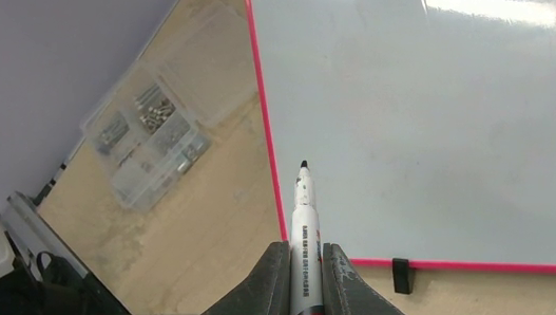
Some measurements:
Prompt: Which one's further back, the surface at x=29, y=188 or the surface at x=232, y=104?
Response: the surface at x=29, y=188

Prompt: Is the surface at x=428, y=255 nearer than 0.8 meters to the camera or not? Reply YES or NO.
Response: YES

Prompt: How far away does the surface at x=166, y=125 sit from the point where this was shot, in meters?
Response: 0.622 meters

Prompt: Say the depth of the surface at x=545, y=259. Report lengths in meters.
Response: 0.306 meters

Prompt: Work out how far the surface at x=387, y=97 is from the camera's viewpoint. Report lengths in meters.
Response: 0.350 meters

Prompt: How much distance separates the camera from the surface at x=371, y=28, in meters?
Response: 0.349 meters

